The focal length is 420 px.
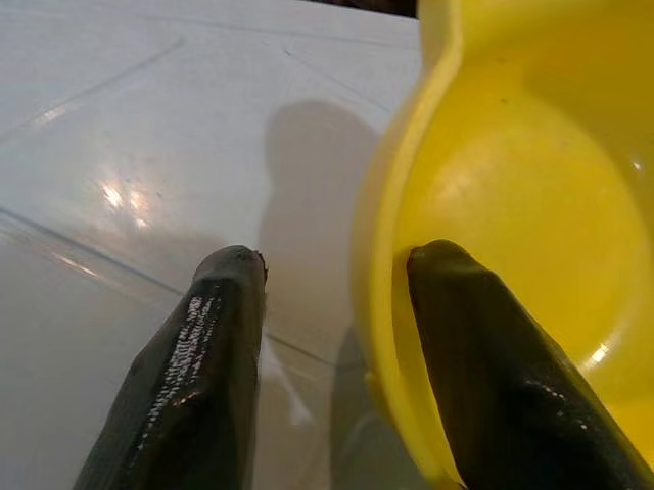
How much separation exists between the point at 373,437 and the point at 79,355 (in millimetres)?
70

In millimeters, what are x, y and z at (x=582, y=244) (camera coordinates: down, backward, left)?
(2, -128, -79)

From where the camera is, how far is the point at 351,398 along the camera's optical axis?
0.104m

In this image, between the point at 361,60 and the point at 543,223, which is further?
the point at 361,60

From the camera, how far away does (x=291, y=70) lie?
16.6 centimetres

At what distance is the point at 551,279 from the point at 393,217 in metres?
0.080

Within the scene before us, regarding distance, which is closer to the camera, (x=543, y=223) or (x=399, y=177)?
(x=399, y=177)

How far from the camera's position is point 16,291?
95 mm

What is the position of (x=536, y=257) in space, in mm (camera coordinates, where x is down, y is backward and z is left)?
(6, -123, -63)

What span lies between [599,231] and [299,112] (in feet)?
0.354

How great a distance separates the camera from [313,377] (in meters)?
0.104

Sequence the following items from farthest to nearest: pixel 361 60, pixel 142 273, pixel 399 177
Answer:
1. pixel 361 60
2. pixel 142 273
3. pixel 399 177

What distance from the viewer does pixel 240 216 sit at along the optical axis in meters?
0.122

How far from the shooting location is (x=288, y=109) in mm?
153

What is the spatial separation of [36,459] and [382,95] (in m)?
0.161

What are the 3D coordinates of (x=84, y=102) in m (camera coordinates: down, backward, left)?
(-0.042, -0.128, 0.075)

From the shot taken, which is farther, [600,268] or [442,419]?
[600,268]

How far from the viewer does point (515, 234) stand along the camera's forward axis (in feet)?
0.398

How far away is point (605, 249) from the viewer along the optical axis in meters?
0.129

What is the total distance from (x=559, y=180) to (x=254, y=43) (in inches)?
4.89

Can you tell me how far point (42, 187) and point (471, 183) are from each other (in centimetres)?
11.6

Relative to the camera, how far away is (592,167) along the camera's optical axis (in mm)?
128

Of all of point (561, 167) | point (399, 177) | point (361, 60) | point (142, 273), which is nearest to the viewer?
point (399, 177)
